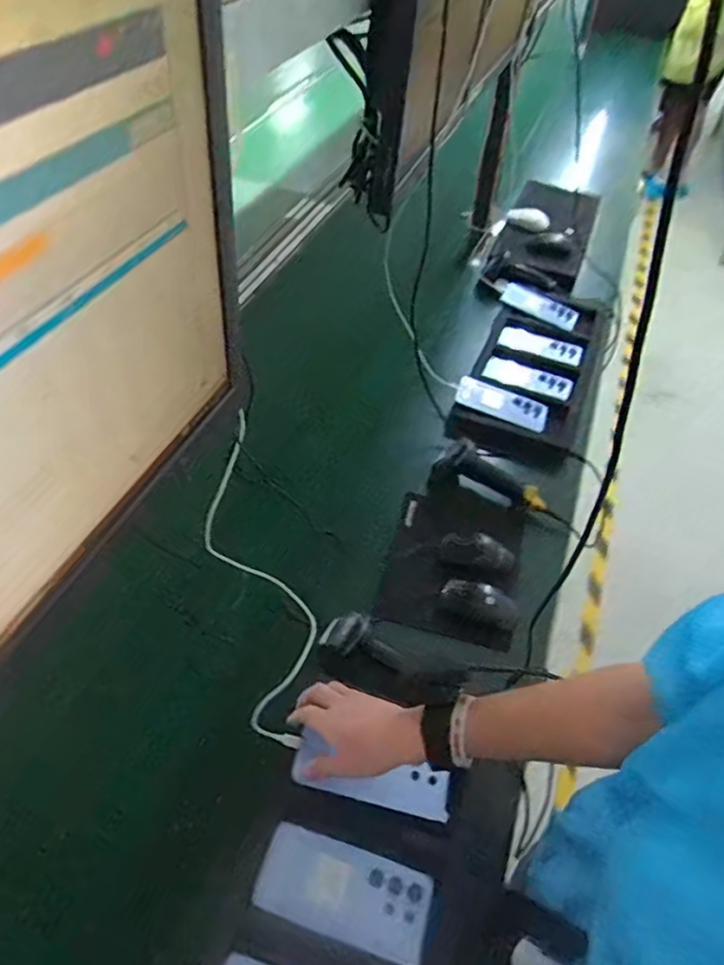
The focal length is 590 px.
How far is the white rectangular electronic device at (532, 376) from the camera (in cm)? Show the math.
Endpoints: (485, 365), (571, 393)
Actual size: about 17.9 cm
Apparent size = sqrt((571 - 485)^2 + (393 - 365)^2) = 90 px
Distance from the camera = focal length * actual size / apparent size = 590 * 17.9 / 90 = 117.3 cm
